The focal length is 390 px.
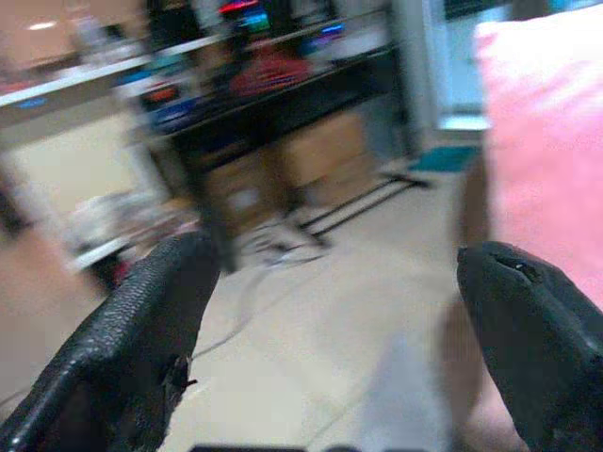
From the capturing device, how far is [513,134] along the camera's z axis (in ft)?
0.87

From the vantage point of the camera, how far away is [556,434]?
0.07 m

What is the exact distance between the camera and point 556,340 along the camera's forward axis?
0.213 ft

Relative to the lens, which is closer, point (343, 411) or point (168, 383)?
point (168, 383)

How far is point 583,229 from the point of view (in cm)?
23.9

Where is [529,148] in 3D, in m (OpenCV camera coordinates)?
(0.151, -0.051, 0.259)

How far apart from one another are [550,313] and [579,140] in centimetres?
22.6

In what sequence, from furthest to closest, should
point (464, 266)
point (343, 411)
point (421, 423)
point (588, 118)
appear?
point (343, 411), point (421, 423), point (588, 118), point (464, 266)

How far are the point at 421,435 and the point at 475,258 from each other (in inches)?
22.82

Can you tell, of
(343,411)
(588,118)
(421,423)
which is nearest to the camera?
(588,118)

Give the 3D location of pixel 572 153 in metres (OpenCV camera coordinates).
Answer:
(0.169, -0.045, 0.243)

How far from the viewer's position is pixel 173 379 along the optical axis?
0.07 meters

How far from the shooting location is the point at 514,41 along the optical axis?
0.937 feet

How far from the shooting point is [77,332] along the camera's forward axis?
0.202 ft

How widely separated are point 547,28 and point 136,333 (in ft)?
1.09

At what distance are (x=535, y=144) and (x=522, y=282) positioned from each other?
0.22 metres

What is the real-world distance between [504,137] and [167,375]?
27.4 cm

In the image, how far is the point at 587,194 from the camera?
24.0cm

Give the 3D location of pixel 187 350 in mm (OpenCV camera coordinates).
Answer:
(-25, 26, 79)

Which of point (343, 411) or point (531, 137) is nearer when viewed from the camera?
point (531, 137)

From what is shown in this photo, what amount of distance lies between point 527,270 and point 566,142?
21.7cm

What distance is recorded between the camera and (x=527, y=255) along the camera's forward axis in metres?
0.08

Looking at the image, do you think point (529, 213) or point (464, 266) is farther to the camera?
point (529, 213)
